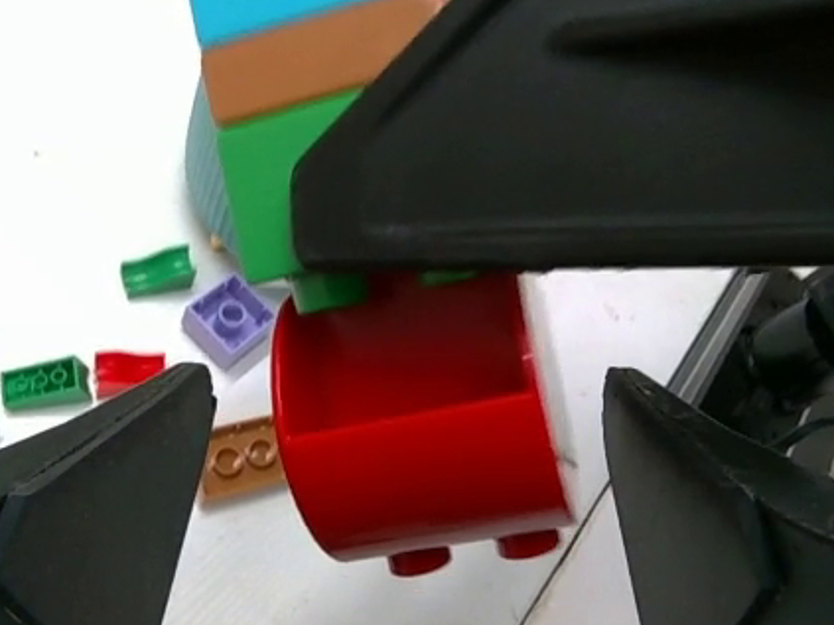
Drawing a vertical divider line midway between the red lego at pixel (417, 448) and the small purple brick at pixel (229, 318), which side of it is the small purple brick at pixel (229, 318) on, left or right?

Left

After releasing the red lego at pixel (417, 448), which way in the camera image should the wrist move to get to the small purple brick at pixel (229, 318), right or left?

Left

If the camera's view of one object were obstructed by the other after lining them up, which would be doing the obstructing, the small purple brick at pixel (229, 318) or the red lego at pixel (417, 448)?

The red lego

